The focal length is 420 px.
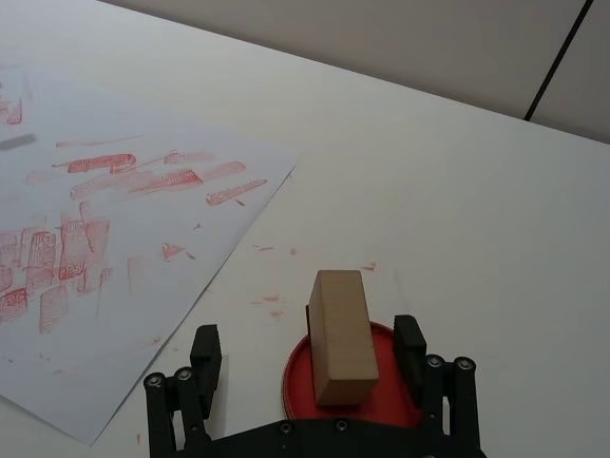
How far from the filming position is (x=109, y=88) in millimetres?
334

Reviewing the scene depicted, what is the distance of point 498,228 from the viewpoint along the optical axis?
266mm

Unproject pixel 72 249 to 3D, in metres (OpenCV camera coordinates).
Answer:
(-0.133, 0.012, 0.233)

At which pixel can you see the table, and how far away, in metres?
(465, 184), 0.290 metres

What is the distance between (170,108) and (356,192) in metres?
0.163

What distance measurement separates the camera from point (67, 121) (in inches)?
11.97

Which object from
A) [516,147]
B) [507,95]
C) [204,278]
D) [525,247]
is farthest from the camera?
[507,95]

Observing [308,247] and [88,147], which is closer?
[308,247]

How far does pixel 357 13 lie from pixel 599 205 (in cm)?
24.2

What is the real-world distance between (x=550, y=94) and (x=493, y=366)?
238 mm

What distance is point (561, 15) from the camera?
0.297 meters

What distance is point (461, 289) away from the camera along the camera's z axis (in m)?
0.236

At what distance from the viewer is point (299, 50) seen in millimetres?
404

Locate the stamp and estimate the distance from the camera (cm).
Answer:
(339, 337), 16.0 cm

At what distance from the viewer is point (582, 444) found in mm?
188

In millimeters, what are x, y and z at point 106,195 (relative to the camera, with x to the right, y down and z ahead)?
(-127, -21, 260)

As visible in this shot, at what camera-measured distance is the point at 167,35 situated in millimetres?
403

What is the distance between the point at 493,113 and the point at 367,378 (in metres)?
0.279

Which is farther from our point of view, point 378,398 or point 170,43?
point 170,43
